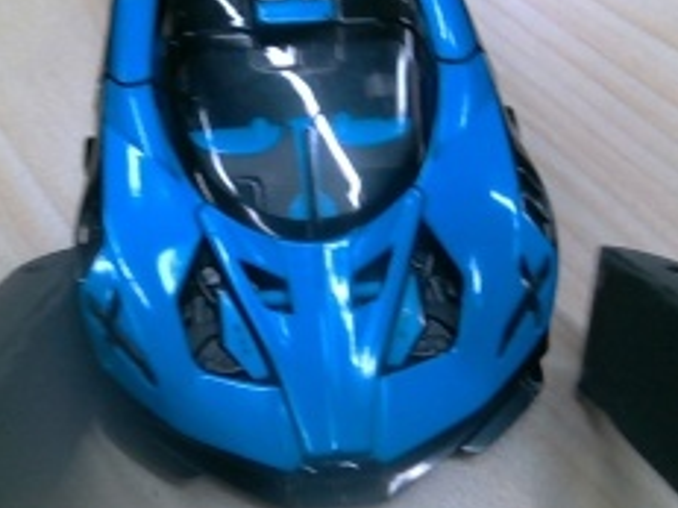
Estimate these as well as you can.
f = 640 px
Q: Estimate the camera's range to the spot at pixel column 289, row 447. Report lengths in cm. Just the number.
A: 8.0
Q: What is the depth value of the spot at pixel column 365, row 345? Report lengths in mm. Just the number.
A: 83
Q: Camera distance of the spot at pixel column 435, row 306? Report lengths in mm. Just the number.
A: 87
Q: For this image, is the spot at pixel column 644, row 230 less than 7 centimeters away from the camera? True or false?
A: False.
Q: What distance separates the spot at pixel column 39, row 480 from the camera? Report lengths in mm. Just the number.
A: 69
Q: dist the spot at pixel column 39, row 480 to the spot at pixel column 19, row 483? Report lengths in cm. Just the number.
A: 0.5
